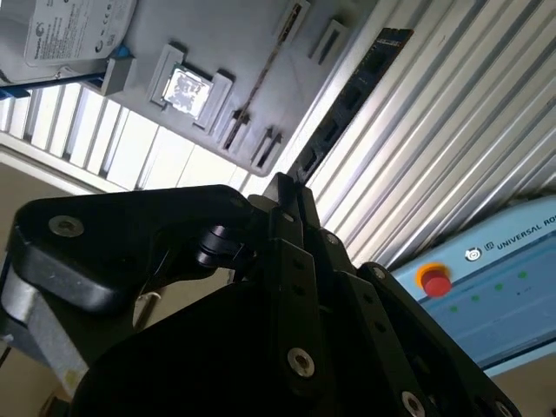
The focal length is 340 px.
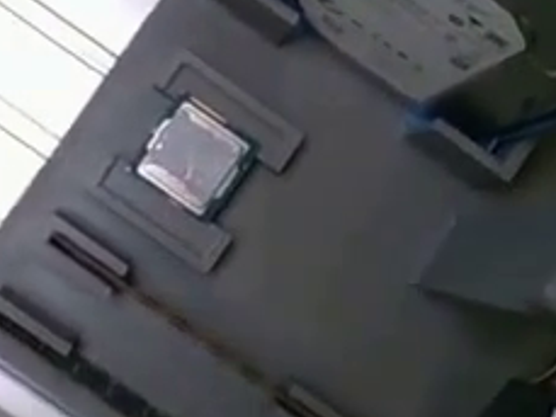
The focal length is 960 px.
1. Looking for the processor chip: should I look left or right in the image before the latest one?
left
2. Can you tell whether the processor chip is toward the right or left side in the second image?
left
